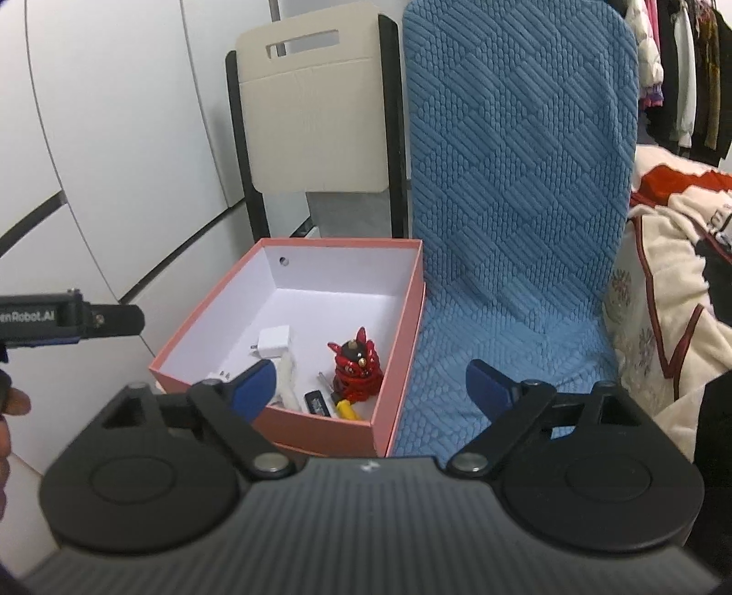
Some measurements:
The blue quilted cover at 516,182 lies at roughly 464 mm from the camera.
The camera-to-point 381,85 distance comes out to 478 mm.
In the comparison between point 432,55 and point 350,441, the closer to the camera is point 350,441.
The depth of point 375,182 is 576 mm.
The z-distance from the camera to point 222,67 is 618 mm.
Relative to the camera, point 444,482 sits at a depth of 50 mm.
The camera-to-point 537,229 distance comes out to 489 mm.
